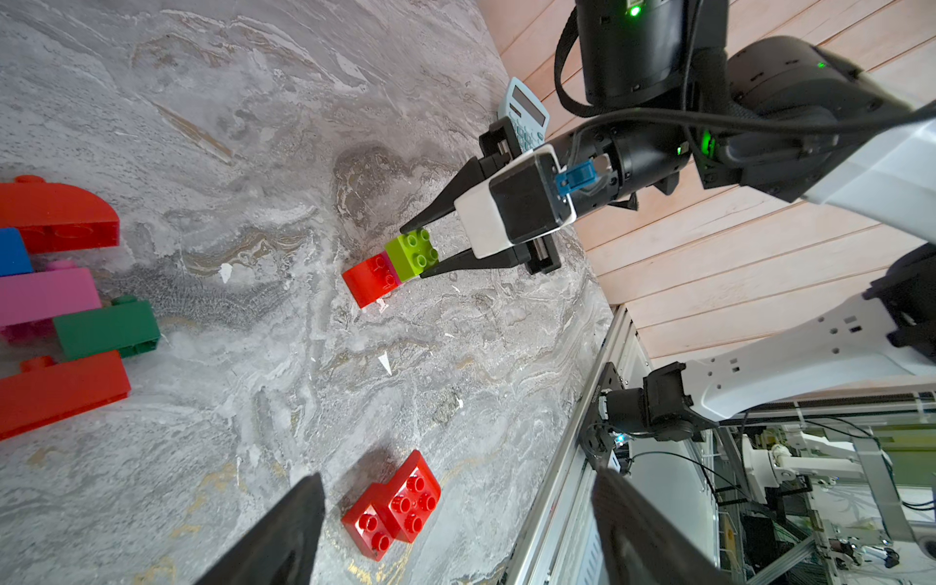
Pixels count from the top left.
(1) how much do i slide the jaws over and up or down so they're lined up on the lime lego brick located at <411, 250>
(Unit: cm)
Solution: Left 3.8 cm / up 0.4 cm.
(2) Suppose you drive the end effector forward by 30 cm. Would you still come up short of the lime lego brick located at <411, 250>? (yes/no)
Solution: No.
